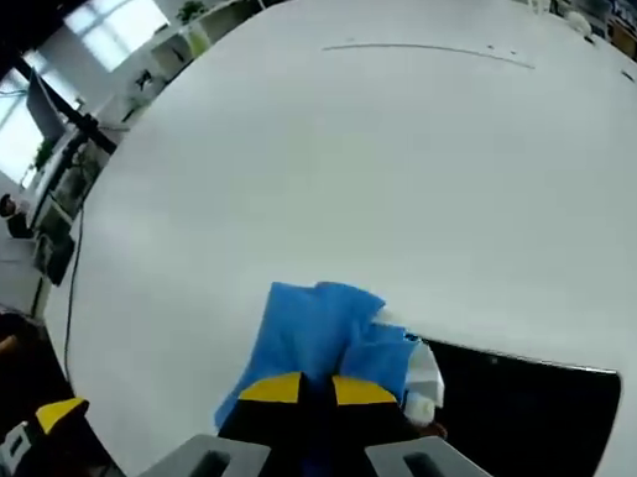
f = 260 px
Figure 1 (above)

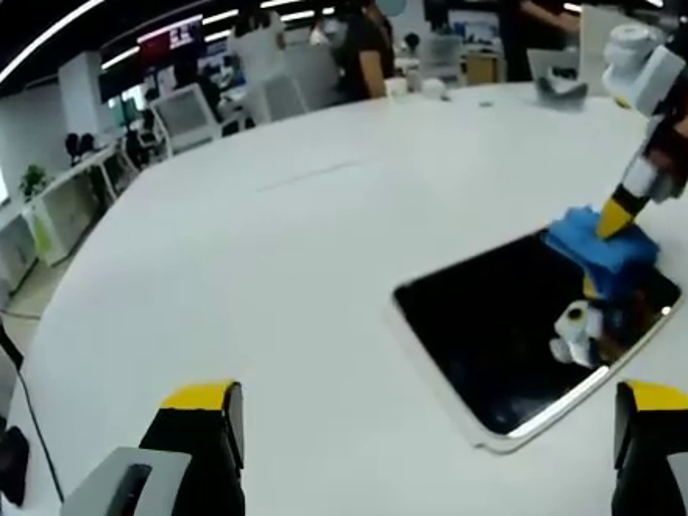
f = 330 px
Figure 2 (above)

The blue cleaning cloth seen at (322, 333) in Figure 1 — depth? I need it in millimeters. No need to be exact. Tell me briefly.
Its depth is about 108 mm.
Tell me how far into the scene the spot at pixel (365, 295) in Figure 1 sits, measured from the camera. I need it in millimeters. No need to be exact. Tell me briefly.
Estimated at 118 mm.
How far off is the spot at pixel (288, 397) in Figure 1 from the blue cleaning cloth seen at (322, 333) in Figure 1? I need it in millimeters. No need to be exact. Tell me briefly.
approx 33 mm
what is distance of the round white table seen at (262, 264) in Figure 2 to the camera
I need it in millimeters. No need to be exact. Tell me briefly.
It's about 368 mm away.
